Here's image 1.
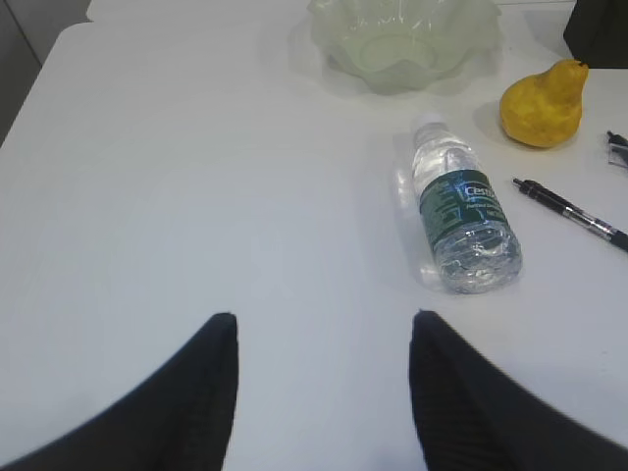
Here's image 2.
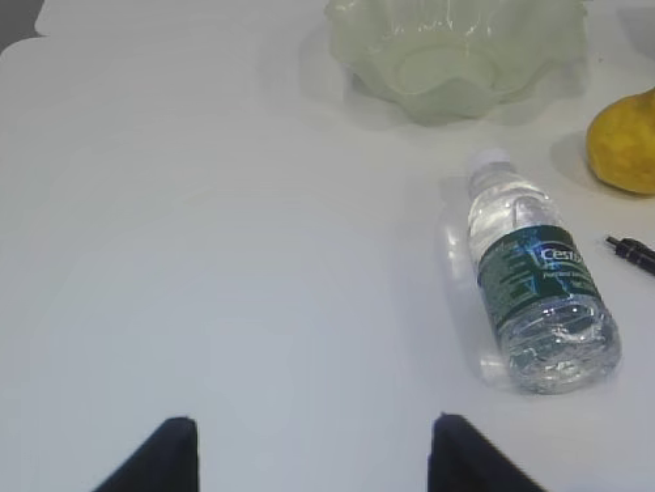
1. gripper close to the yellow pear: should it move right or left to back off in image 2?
left
